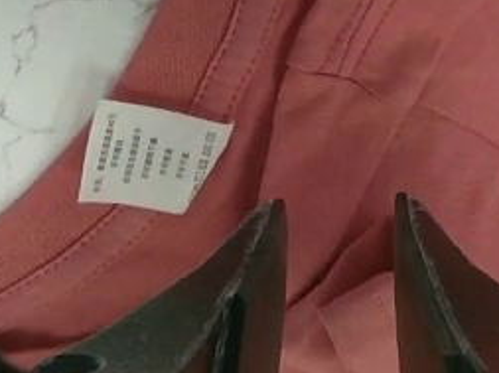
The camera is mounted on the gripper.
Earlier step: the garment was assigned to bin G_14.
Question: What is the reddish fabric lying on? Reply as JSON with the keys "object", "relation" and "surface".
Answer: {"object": "reddish fabric", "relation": "on", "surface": "pale marbled surface"}

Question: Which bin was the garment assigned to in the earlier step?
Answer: The garment was assigned to bin G_14.

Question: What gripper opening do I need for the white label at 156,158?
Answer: 30 millimetres

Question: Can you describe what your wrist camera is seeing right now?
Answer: I see a reddish piece of fabric with stitched seams filling most of the view, with a white tag of printed text attached to it. A pale, marbled surface shows at the upper left. Two dark gripper fingers reach in from the bottom of the picture.

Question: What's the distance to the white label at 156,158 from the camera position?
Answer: 189 millimetres

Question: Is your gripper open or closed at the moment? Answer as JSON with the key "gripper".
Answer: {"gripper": "open"}

